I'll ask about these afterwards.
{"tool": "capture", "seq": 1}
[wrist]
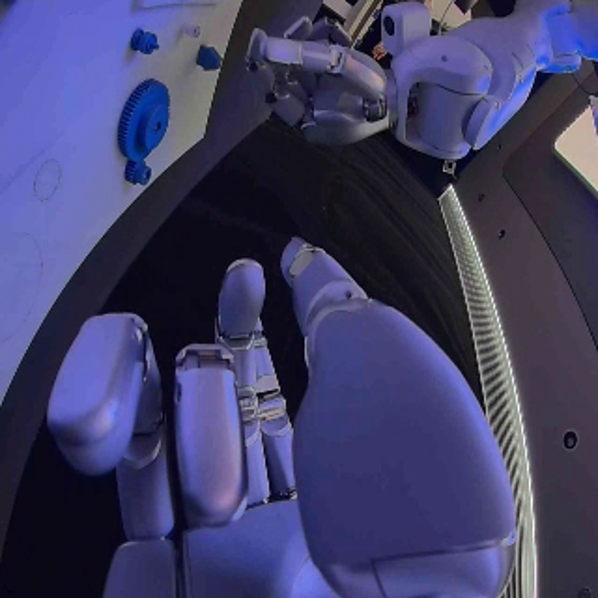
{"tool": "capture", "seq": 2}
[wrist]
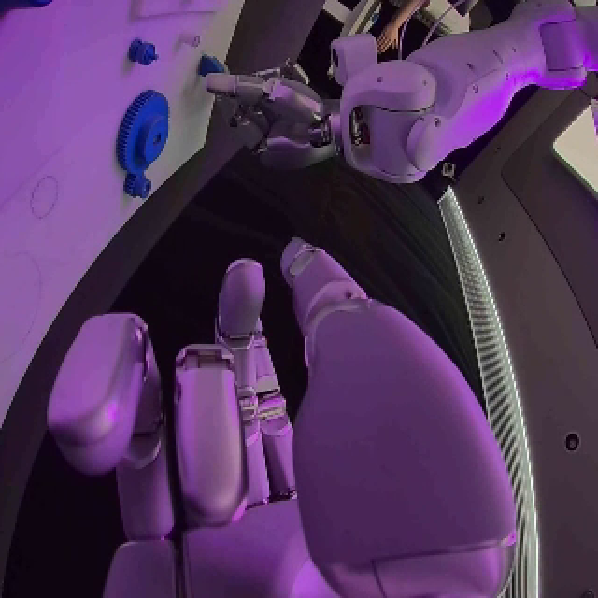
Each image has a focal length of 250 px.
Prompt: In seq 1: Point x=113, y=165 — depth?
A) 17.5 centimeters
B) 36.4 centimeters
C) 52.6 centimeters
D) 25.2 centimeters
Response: A

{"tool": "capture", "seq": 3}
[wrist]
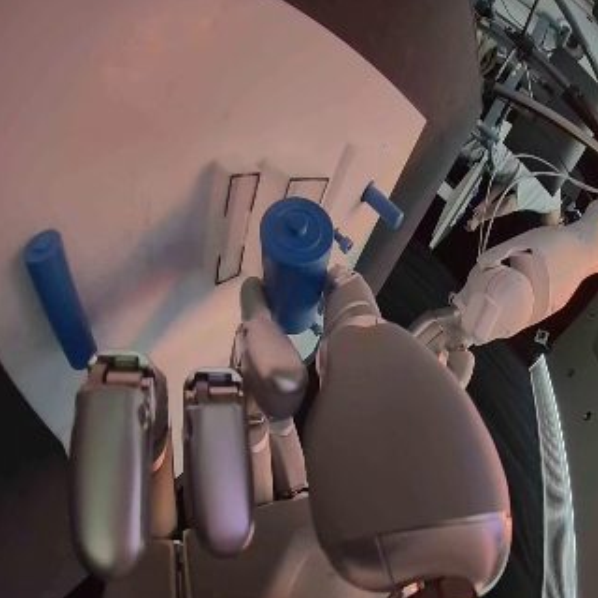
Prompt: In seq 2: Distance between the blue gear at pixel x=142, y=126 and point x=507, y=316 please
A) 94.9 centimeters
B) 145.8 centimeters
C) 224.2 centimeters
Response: B

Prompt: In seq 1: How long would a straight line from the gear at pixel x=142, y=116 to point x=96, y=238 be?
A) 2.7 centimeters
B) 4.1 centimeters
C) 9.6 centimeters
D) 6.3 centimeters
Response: C

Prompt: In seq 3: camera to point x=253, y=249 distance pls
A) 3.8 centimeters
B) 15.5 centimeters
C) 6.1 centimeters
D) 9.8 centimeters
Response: B

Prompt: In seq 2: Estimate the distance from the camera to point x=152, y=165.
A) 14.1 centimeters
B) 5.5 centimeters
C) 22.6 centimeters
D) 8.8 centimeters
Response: C

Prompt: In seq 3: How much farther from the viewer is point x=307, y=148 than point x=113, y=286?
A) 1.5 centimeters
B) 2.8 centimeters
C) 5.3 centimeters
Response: C

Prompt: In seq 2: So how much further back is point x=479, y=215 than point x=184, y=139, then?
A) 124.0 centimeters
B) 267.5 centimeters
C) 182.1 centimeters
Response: A

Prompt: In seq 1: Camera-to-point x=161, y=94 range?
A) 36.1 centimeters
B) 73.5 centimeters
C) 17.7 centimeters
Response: C

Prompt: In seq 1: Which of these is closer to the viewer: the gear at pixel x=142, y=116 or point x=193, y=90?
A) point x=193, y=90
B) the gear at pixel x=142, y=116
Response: B

